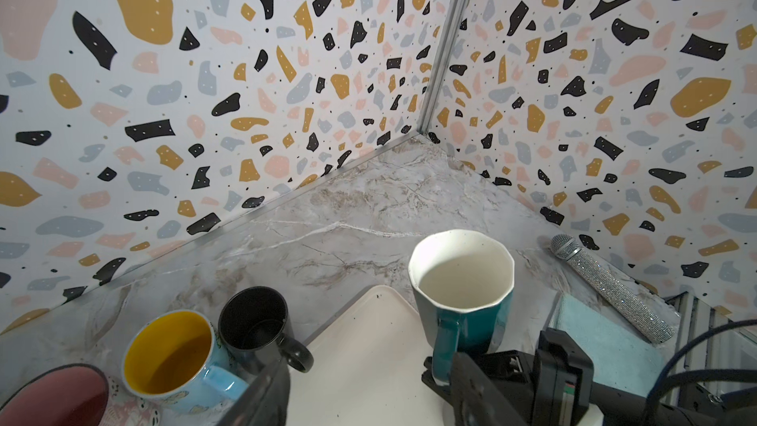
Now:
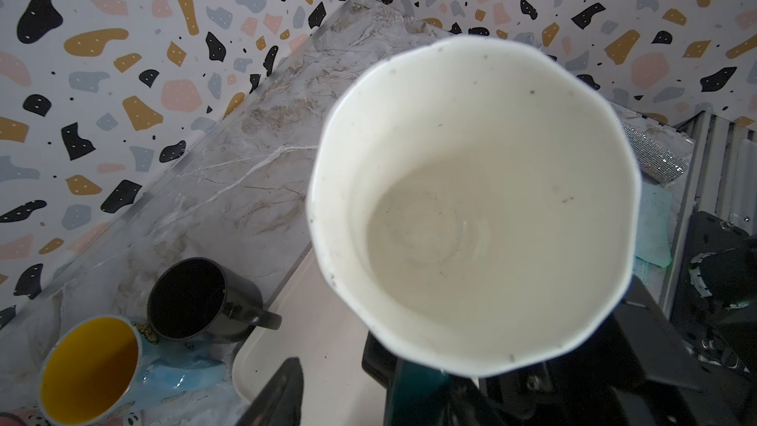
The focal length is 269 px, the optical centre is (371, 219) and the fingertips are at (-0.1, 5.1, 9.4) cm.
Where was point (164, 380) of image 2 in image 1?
[219, 381]
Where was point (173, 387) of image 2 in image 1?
[223, 390]
